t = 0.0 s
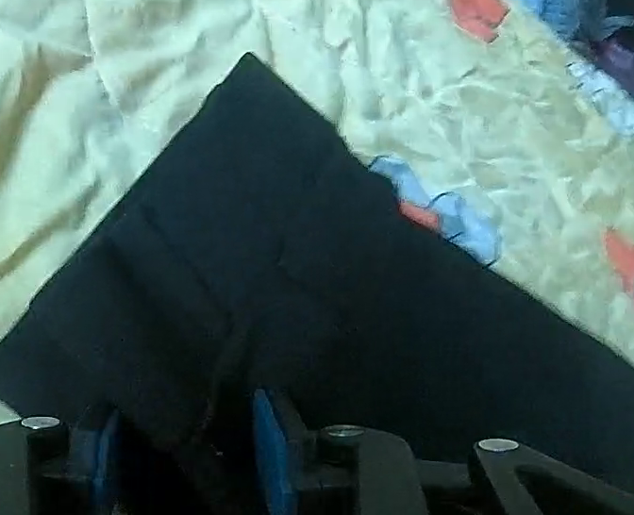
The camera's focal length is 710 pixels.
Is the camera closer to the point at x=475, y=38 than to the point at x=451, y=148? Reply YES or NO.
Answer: NO.
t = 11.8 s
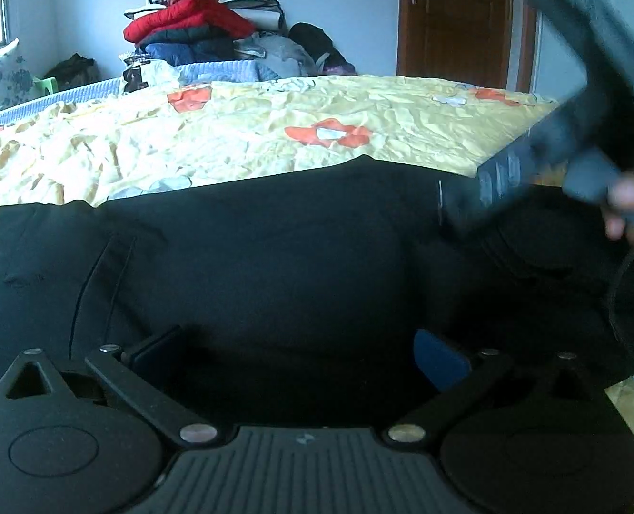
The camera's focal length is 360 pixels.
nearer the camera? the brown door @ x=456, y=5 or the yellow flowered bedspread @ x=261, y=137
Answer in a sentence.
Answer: In this photo, of the brown door @ x=456, y=5 and the yellow flowered bedspread @ x=261, y=137, the one closer to the camera is the yellow flowered bedspread.
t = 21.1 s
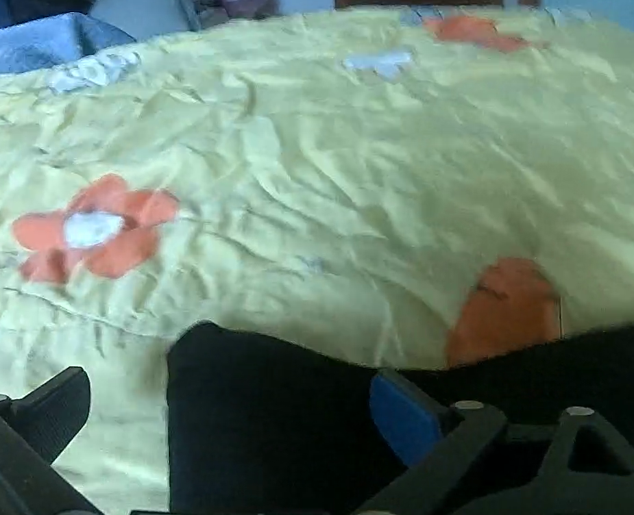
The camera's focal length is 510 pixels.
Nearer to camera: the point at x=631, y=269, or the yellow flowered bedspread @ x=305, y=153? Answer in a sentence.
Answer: Of the point at x=631, y=269 and the yellow flowered bedspread @ x=305, y=153, the shallower in depth is the point at x=631, y=269.
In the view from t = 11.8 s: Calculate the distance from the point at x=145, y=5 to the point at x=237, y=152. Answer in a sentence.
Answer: The direct distance between the point at x=145, y=5 and the point at x=237, y=152 works out to 226.6 centimeters.
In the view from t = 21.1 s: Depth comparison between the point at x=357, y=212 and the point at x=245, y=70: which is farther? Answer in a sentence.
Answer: Of the point at x=357, y=212 and the point at x=245, y=70, the camera is farther from the point at x=245, y=70.
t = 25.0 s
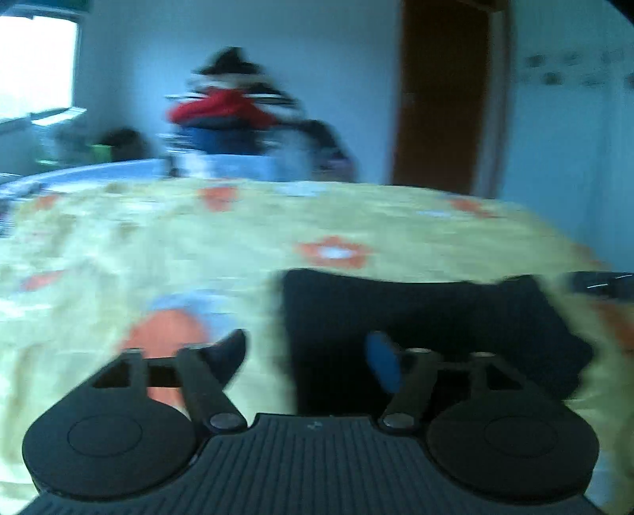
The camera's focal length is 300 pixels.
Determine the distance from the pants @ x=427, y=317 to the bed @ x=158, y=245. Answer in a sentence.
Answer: Measured point to point, the pants @ x=427, y=317 and the bed @ x=158, y=245 are 34.6 centimeters apart.
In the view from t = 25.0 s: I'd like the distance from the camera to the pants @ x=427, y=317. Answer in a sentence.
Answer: The estimated depth of the pants @ x=427, y=317 from the camera is 22.8 centimeters.
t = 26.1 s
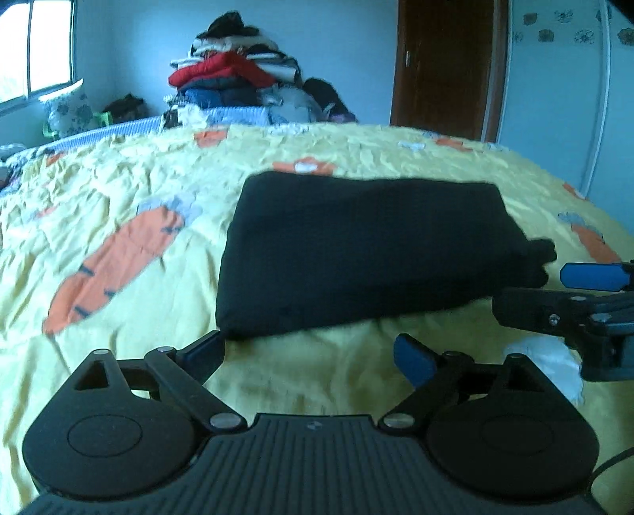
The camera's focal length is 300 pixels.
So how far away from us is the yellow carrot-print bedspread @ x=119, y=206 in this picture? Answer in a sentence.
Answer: The picture puts the yellow carrot-print bedspread @ x=119, y=206 at a depth of 30.3 centimeters.
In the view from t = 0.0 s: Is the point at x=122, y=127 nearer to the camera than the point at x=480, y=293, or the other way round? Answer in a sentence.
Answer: Between the point at x=480, y=293 and the point at x=122, y=127, the lens is nearest to the point at x=122, y=127.
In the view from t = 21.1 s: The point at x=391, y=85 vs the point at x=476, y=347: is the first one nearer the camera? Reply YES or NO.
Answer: NO.
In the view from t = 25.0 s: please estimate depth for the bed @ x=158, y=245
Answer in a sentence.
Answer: The range from the camera to the bed @ x=158, y=245 is 36.7 centimeters.
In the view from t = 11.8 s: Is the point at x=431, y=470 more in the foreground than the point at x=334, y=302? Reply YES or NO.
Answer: YES.
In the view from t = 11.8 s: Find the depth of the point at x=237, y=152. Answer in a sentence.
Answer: Measured from the camera, the point at x=237, y=152 is 32.0 centimeters away.
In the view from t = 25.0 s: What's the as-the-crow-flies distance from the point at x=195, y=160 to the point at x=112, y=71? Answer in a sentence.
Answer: The vector from the point at x=195, y=160 to the point at x=112, y=71 has a length of 234.7 centimeters.
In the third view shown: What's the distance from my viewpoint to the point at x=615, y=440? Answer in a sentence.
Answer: Along the camera's viewing axis, the point at x=615, y=440 is 8.3 centimeters out.
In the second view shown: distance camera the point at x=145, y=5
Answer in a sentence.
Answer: Looking through the camera, the point at x=145, y=5 is about 164.5 centimeters away.
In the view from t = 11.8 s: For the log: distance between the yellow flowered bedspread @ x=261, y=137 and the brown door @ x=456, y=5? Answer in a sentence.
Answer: A string stretched from the yellow flowered bedspread @ x=261, y=137 to the brown door @ x=456, y=5 would measure 231.1 centimeters.
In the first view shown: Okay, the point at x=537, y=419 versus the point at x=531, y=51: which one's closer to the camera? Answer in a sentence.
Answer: Of the two, the point at x=537, y=419 and the point at x=531, y=51, the one nearest the camera is the point at x=537, y=419.
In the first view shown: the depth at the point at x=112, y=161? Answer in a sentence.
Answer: Seen from the camera, the point at x=112, y=161 lies at a depth of 22.7 centimeters.
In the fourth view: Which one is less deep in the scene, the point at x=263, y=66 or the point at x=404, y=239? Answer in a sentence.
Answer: Between the point at x=404, y=239 and the point at x=263, y=66, the nearer to the camera turns out to be the point at x=404, y=239.
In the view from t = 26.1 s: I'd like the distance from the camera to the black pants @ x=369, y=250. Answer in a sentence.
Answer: Relative to the camera, the black pants @ x=369, y=250 sit at a depth of 19.7 centimeters.
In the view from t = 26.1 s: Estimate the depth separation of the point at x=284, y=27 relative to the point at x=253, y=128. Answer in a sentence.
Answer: The difference in camera distance, the point at x=284, y=27 minus the point at x=253, y=128, is 110.5 centimeters.
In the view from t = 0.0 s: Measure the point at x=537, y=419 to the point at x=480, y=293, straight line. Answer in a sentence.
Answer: Between the point at x=537, y=419 and the point at x=480, y=293, the distance is 5.8 centimeters.
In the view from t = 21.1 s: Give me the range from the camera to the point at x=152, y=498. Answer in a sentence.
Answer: Relative to the camera, the point at x=152, y=498 sits at a depth of 13.0 centimeters.
